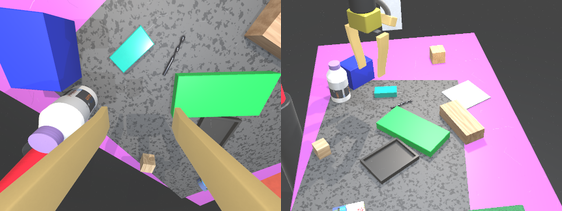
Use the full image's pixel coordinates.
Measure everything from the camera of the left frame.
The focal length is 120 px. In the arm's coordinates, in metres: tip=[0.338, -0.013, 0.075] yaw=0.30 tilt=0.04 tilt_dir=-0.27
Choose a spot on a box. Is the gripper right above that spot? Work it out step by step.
Box: at (222, 93)
Where the gripper would land: (139, 81)
Gap right in the image ≈ 0.145 m
Gap up in the image ≈ -0.013 m
Image right, in the arm's axes = (cos(yaw), sin(yaw)) = (cos(0.30), sin(0.30)) = (0.955, 0.296)
Image up, in the arm's axes = (-sin(yaw), cos(yaw)) = (-0.296, 0.955)
Move = gap right * image right + gap up * image up = 0.145 * (0.955, 0.296) + (-0.013) * (-0.296, 0.955) = (0.142, 0.031) m
Goal = tip + move = (0.338, -0.013) + (0.142, 0.031) = (0.480, 0.018) m
Length of the move = sqrt(0.142^2 + 0.031^2) = 0.145 m
Lined up (within 0.02 m)? 0.145 >= 0.02, so no
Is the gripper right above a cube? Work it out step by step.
Cube: at (147, 163)
Where the gripper would land: (139, 81)
Gap right in the image ≈ 0.021 m
Gap up in the image ≈ -0.190 m
Image right, in the arm's axes = (cos(yaw), sin(yaw)) = (cos(0.30), sin(0.30)) = (0.955, 0.296)
Image up, in the arm's axes = (-sin(yaw), cos(yaw)) = (-0.296, 0.955)
Move = gap right * image right + gap up * image up = 0.021 * (0.955, 0.296) + (-0.190) * (-0.296, 0.955) = (0.076, -0.175) m
Goal = tip + move = (0.338, -0.013) + (0.076, -0.175) = (0.414, -0.188) m
Length of the move = sqrt(0.076^2 + (-0.175)^2) = 0.191 m
Lined up (within 0.02 m)? 0.191 >= 0.02, so no
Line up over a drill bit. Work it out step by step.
Drill bit: at (173, 56)
Where the gripper would land: (139, 81)
Gap right in the image ≈ 0.055 m
Gap up in the image ≈ 0.043 m
Image right, in the arm's axes = (cos(yaw), sin(yaw)) = (cos(0.30), sin(0.30)) = (0.955, 0.296)
Image up, in the arm's axes = (-sin(yaw), cos(yaw)) = (-0.296, 0.955)
Move = gap right * image right + gap up * image up = 0.055 * (0.955, 0.296) + 0.043 * (-0.296, 0.955) = (0.040, 0.057) m
Goal = tip + move = (0.338, -0.013) + (0.040, 0.057) = (0.378, 0.044) m
Length of the move = sqrt(0.040^2 + 0.057^2) = 0.070 m
Lined up before the move (within 0.02 m)? 0.070 >= 0.02, so no
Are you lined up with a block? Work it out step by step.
Block: at (132, 49)
Where the gripper would land: (139, 81)
Gap right in the image ≈ -0.011 m
Gap up in the image ≈ 0.054 m
Image right, in the arm's axes = (cos(yaw), sin(yaw)) = (cos(0.30), sin(0.30)) = (0.955, 0.296)
Image up, in the arm's axes = (-sin(yaw), cos(yaw)) = (-0.296, 0.955)
Move = gap right * image right + gap up * image up = -0.011 * (0.955, 0.296) + 0.054 * (-0.296, 0.955) = (-0.026, 0.048) m
Goal = tip + move = (0.338, -0.013) + (-0.026, 0.048) = (0.312, 0.035) m
Length of the move = sqrt((-0.026)^2 + 0.048^2) = 0.055 m
Lined up (within 0.02 m)? 0.055 >= 0.02, so no
